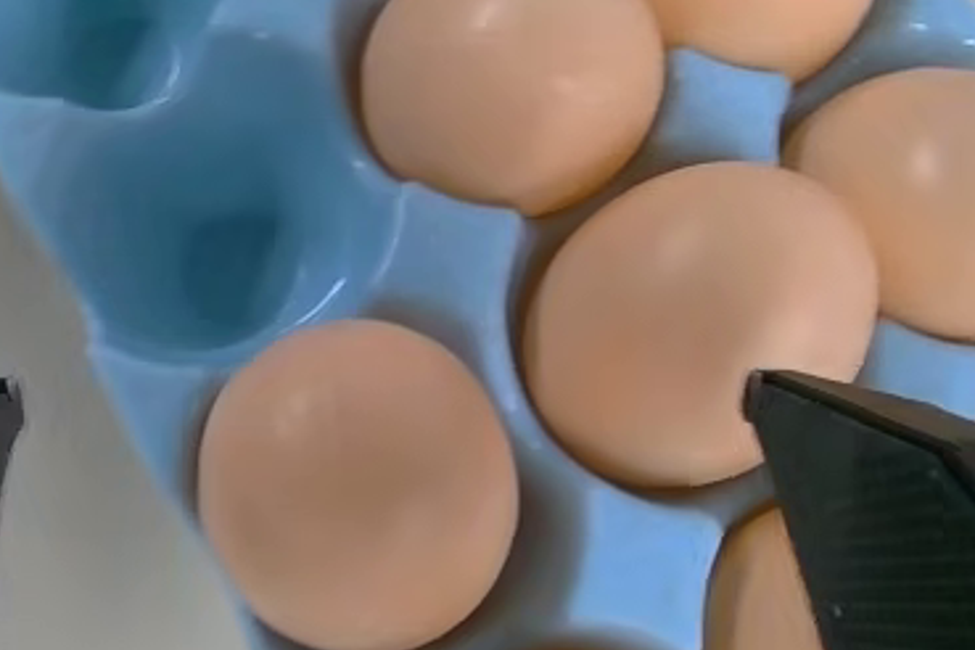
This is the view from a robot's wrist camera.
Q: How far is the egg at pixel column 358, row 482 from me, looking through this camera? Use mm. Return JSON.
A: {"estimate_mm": 109}
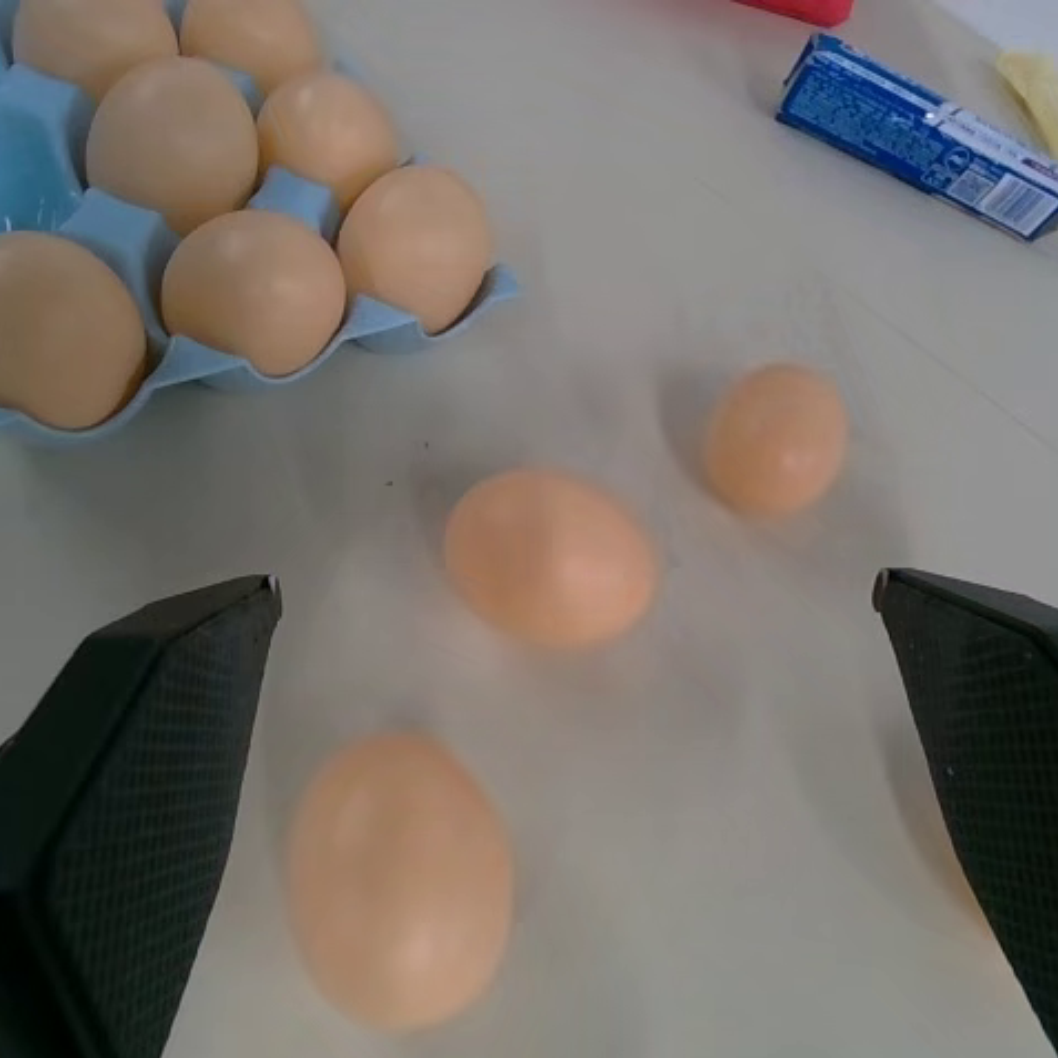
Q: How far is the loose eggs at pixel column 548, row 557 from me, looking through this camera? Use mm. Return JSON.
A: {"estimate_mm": 171}
